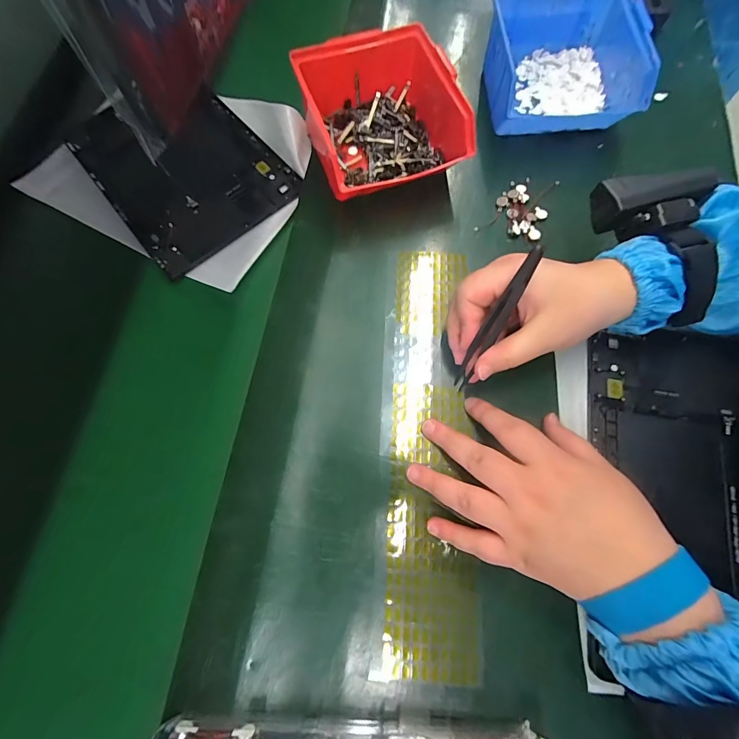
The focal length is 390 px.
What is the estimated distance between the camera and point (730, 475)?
0.871 ft

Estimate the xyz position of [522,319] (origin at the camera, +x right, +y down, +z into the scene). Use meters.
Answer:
(0.101, -0.033, 0.256)

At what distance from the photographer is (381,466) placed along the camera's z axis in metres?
0.281

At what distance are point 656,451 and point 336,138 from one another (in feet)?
1.228

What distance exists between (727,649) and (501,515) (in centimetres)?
10.9

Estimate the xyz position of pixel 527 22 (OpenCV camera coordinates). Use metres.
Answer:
(0.152, -0.334, 0.374)

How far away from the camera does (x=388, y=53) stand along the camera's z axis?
0.347 m

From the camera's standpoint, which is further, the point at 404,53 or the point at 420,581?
the point at 404,53

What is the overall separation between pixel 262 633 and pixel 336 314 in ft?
0.755

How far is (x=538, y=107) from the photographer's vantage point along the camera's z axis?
0.379 m

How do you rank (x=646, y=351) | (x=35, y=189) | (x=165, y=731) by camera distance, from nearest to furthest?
1. (x=165, y=731)
2. (x=646, y=351)
3. (x=35, y=189)

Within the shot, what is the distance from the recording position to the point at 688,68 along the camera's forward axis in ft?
1.290

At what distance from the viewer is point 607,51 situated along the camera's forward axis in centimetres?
37.1

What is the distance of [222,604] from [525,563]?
194mm

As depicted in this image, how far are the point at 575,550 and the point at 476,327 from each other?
14.4 cm

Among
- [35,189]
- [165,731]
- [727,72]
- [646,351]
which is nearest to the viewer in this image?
[165,731]

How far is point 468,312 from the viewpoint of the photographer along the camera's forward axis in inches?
10.36

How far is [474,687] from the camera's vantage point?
0.776ft

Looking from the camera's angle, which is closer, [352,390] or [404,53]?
[352,390]

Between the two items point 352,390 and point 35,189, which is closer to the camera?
point 352,390

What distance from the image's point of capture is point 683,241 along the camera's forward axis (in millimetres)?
253

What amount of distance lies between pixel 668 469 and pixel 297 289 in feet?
1.011

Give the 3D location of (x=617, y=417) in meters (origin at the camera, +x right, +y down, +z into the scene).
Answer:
(0.180, 0.035, 0.282)
